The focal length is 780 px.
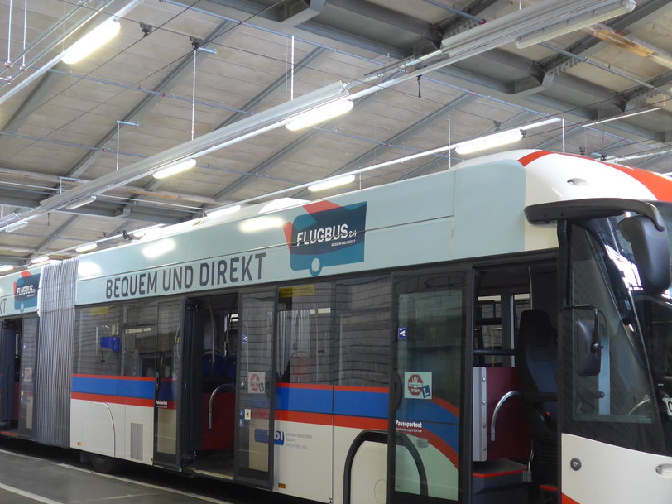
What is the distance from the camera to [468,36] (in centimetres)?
859

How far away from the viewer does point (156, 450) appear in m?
9.59

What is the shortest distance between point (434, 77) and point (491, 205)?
7639mm

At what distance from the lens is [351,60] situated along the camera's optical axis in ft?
46.5

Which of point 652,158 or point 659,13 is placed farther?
point 652,158

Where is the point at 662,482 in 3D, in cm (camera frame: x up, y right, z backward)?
(-144, 204, -476)

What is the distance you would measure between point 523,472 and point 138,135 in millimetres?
13090

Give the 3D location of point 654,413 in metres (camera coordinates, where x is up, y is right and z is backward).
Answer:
(-1.02, 2.02, -4.87)

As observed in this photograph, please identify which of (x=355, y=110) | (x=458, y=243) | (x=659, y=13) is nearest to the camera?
(x=458, y=243)

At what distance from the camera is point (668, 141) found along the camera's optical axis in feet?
54.2

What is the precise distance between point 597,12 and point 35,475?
9174mm

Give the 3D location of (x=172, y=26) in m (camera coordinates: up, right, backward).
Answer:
(3.67, -2.66, -12.98)

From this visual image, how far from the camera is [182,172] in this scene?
1935cm

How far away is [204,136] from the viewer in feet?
40.2

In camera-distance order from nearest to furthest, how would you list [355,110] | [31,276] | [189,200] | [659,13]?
[659,13]
[31,276]
[355,110]
[189,200]

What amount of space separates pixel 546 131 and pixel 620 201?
12643 millimetres

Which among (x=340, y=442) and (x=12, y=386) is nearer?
(x=340, y=442)

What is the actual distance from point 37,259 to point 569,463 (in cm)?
2820

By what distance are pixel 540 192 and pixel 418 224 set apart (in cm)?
124

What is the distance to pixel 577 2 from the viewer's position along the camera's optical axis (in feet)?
24.6

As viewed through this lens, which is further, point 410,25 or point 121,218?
point 121,218

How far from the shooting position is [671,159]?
62.3 feet

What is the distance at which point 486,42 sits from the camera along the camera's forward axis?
8507 mm
